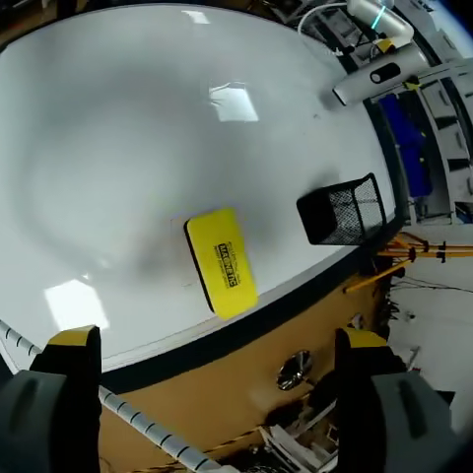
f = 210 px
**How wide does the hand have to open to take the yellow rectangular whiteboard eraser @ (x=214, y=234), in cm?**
That'd be about 5.1 cm.

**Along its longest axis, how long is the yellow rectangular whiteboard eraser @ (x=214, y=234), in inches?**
About 4.3 in.

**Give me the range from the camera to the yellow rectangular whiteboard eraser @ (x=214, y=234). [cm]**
Maybe 20.1 cm.

